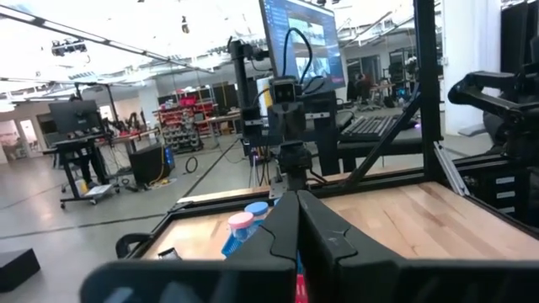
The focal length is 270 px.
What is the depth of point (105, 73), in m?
4.991
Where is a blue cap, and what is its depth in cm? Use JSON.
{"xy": [257, 207], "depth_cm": 49.6}
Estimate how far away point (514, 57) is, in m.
3.377
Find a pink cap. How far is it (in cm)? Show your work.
Location: (240, 220)
Endpoints: (228, 220), (253, 220)
Size in the image = 253 - 228 = 25 px
Physical size ≈ 4.1 cm
Distance = focal length * physical size / size in the image = 270 * 4.1 / 25 = 44.3 cm
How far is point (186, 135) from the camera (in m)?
5.588
